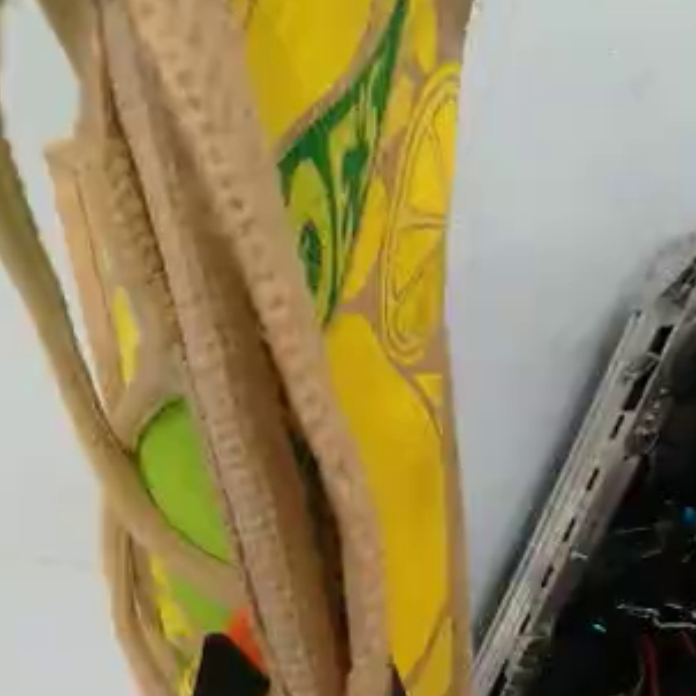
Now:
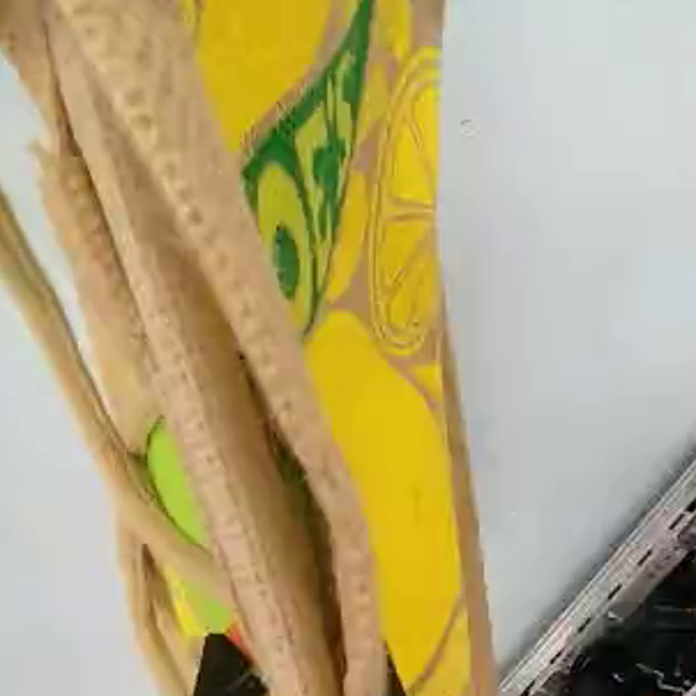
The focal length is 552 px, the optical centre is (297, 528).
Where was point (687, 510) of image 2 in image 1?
[626, 409]
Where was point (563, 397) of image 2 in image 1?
[449, 312]
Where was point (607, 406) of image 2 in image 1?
[500, 312]
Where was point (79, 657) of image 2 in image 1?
out of view
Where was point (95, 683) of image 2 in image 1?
out of view
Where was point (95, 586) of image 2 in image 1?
out of view
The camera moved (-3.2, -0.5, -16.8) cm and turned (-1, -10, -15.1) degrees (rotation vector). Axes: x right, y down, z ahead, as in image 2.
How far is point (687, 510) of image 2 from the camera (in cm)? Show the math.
In image 1: (626, 409)
Lens distortion: small
With the camera's turn undone = (626, 409) rotated by (1, 10, 15.1) degrees = (799, 498)
Parallax in x = 799 − 687 = 112 px
Pixels from centre = 799 − 297 = 502 px
Depth = (focal length × move right − pixels from centre × move ahead) ÷ parallax = (552 × (-3.2) − 502 × (-16.8)) ÷ 112 = (-1766.4 − (-8433.6)) ÷ 112 = 6667.2 ÷ 112 = 59.5 cm
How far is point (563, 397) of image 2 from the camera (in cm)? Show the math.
In image 1: (449, 312)
Lens distortion: small
With the camera's turn undone = (449, 312) rotated by (1, 10, 15.1) degrees = (618, 348)
Parallax in x = 618 − 563 = 55 px
Pixels from centre = 618 − 297 = 321 px
Depth = (focal length × move right − pixels from centre × move ahead) ÷ parallax = (552 × (-3.2) − 321 × (-16.8)) ÷ 55 = (-1766.4 − (-5392.8)) ÷ 55 = 3626.4 ÷ 55 = 65.9 cm
